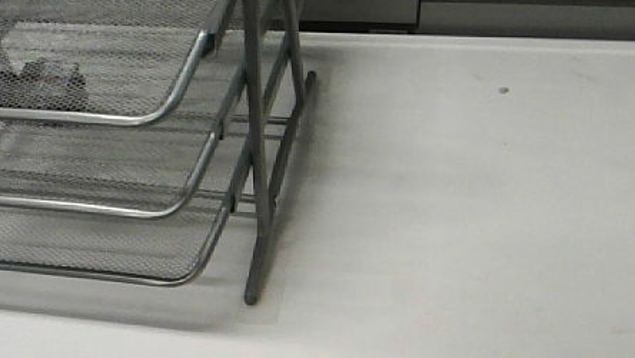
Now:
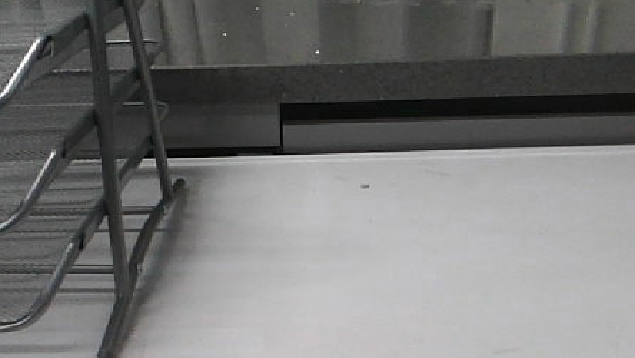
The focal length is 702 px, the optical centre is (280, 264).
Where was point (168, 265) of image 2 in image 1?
[301, 187]
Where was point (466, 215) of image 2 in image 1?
[609, 143]
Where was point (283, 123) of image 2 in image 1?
[422, 1]
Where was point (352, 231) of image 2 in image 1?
[485, 156]
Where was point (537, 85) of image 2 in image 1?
out of view
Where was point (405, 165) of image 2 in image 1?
[550, 61]
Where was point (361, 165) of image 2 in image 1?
[501, 58]
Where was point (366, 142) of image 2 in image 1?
[511, 27]
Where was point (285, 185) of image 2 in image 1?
[418, 83]
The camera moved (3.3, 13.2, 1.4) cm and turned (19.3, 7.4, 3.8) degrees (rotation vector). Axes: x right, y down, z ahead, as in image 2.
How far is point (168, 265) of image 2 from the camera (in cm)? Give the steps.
In image 1: (301, 187)
Lens distortion: small
Corrected for the turn = (301, 187) rotated by (-19.3, -7.4, -3.8) degrees = (212, 429)
Disparity in y = 429 - 265 = 164 px
Pixels from centre = 429 - 264 = 165 px
Depth = (focal length · move down - pixels from centre · move ahead) / disparity = (702 · 13.2 - 165 · 1.4) / 164 = (9266.4 - 231) / 164 = 9035.4 / 164 = 55.1 cm
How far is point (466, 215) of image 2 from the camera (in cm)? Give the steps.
In image 1: (609, 143)
Lens distortion: small
Corrected for the turn = (609, 143) rotated by (-19.3, -7.4, -3.8) degrees = (502, 364)
Disparity in y = 364 - 215 = 149 px
Pixels from centre = 364 - 264 = 100 px
Depth = (focal length · move down - pixels from centre · move ahead) / disparity = (702 · 13.2 - 100 · 1.4) / 149 = (9266.4 - 140) / 149 = 9126.4 / 149 = 61.3 cm
